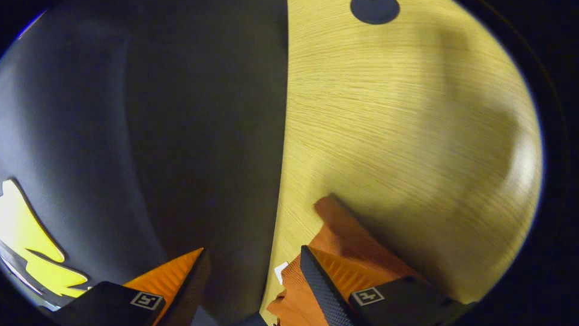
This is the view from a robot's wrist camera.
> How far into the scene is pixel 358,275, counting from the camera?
Around 9.4cm
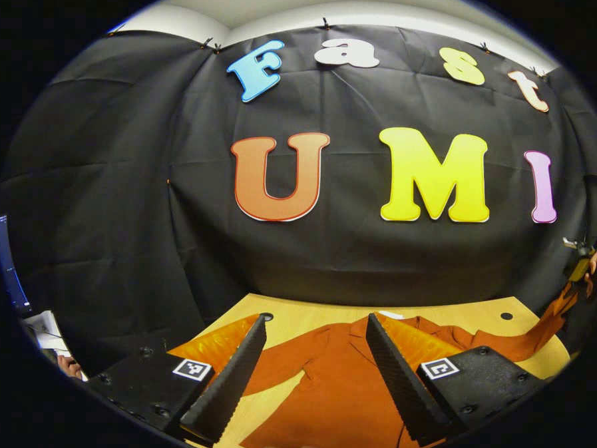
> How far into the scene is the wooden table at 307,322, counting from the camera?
Around 54.3cm
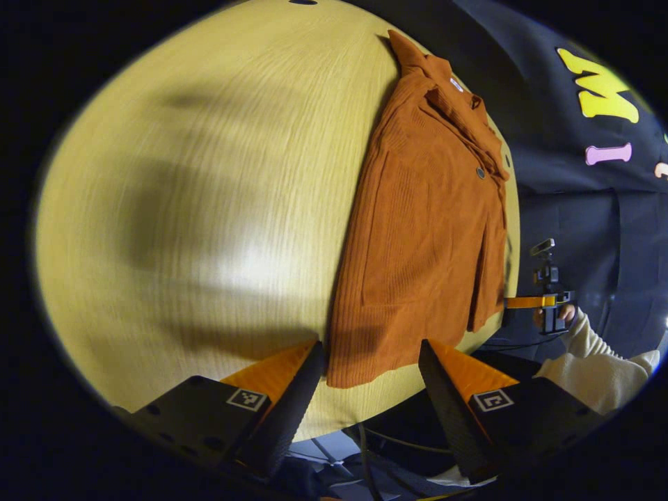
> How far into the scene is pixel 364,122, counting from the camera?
Around 16.9cm
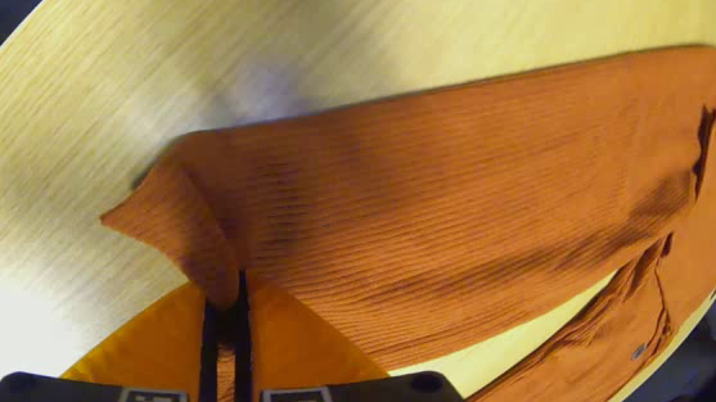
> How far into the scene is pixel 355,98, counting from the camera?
Around 13.4cm
